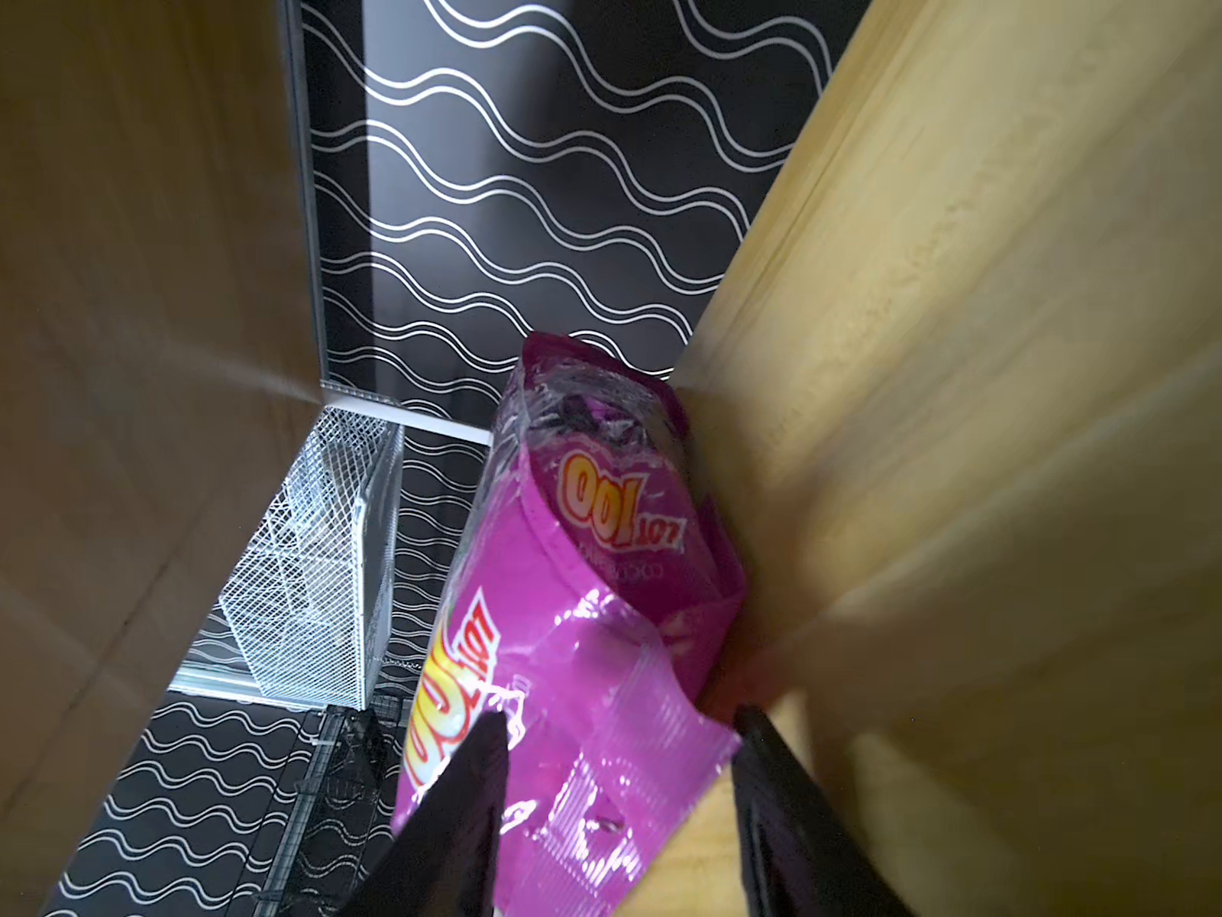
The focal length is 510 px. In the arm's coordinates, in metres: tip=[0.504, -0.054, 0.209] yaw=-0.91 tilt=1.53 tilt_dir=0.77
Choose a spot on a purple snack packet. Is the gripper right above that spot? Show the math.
Purple snack packet: at (588, 594)
Where the gripper would land: (640, 742)
Error right in the picture: about 0.013 m, ignoring height (the point only appears left of the landing spot because of the viewpoint)
Error up in the picture: about 0.018 m
Picture right, in the arm's axes = (cos(yaw), sin(yaw)) = (cos(-0.91), sin(-0.91)) = (0.614, -0.790)
Picture up, in the arm's axes = (-sin(yaw), cos(yaw)) = (0.790, 0.614)
Move = error right * picture right + error up * picture up = 0.013 * (0.614, -0.790) + 0.018 * (0.790, 0.614) = (0.022, 0.001) m
Target = tip + move = (0.504, -0.054) + (0.022, 0.001) = (0.526, -0.053) m
Length of the move = sqrt(0.022^2 + 0.001^2) = 0.022 m
Lined up (within 0.02 m)? 0.022 >= 0.02, so no
